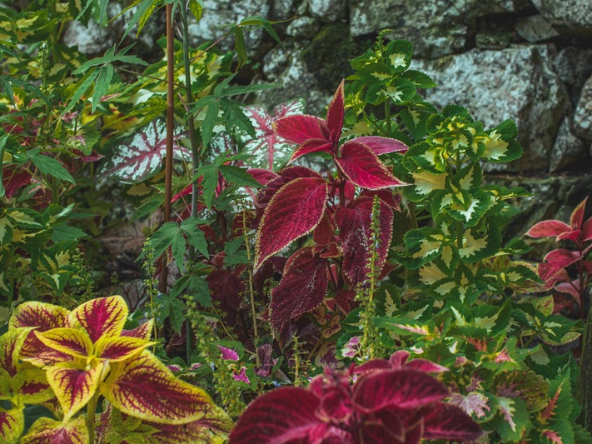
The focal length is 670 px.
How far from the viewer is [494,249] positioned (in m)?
1.56

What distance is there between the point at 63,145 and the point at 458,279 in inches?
49.7

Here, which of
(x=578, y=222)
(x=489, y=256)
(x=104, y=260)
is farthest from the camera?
(x=104, y=260)

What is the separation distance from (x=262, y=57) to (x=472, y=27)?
79 cm

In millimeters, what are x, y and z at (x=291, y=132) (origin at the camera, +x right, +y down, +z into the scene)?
(-13, -225, 1692)

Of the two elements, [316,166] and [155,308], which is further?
[316,166]

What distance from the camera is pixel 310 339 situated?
1.83 metres

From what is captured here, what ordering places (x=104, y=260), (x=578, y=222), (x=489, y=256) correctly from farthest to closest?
1. (x=104, y=260)
2. (x=578, y=222)
3. (x=489, y=256)

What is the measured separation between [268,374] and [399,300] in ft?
1.20

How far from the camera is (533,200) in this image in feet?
7.37

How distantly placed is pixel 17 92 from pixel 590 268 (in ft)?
6.19

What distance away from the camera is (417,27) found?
234 centimetres

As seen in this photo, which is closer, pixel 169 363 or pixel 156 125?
pixel 169 363

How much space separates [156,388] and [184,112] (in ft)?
3.86

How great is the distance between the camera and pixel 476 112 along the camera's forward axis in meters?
2.29

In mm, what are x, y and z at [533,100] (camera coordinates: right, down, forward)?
(799, -409, 2244)

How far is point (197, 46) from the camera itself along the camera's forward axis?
2.64 m

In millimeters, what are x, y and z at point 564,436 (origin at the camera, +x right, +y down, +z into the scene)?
(471, 376, 1165)

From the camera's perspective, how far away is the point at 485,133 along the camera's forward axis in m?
1.50

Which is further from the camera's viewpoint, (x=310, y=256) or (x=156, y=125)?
(x=156, y=125)

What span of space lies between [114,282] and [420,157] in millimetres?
1110

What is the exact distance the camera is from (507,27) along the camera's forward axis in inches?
91.2

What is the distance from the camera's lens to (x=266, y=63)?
2.58m
